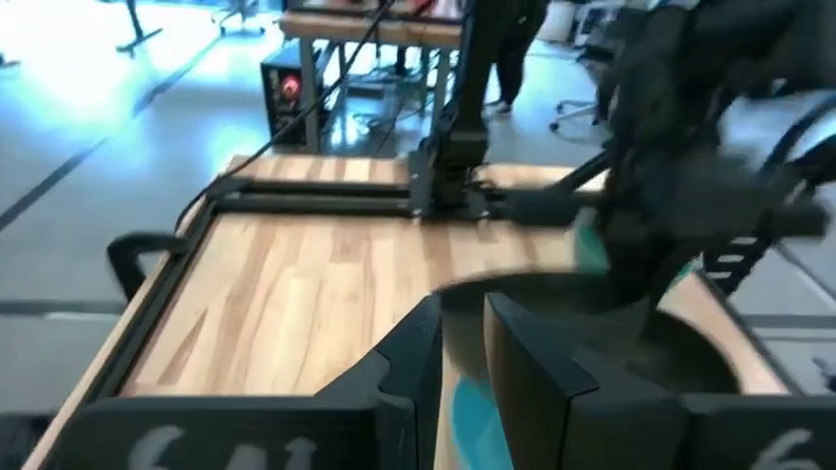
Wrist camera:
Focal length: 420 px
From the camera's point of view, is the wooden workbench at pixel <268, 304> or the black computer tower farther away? That would be the black computer tower.
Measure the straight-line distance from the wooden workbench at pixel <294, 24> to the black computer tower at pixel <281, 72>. That's roughly 71.1 centimeters.
